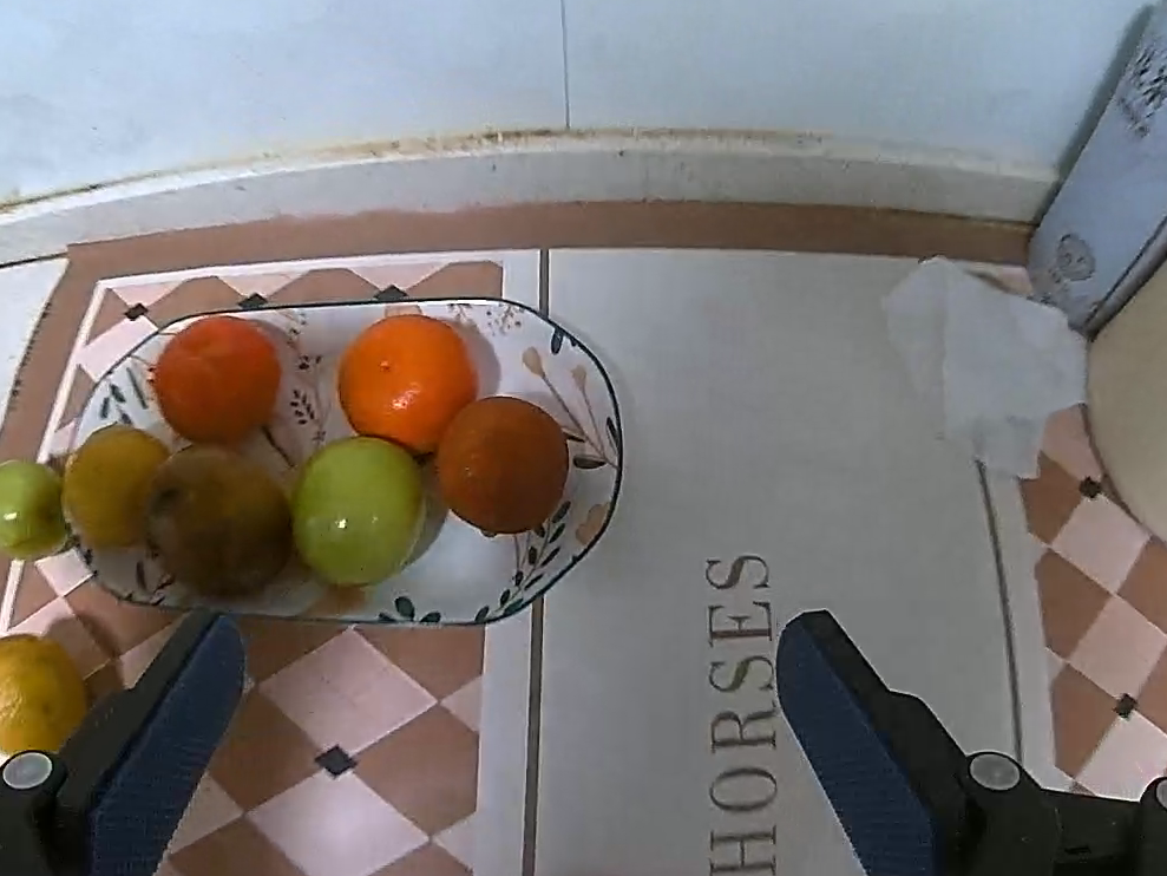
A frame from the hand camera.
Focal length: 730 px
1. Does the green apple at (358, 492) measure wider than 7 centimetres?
No.
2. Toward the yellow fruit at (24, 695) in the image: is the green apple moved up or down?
Down.
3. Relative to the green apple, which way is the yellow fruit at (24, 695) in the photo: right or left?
Left.
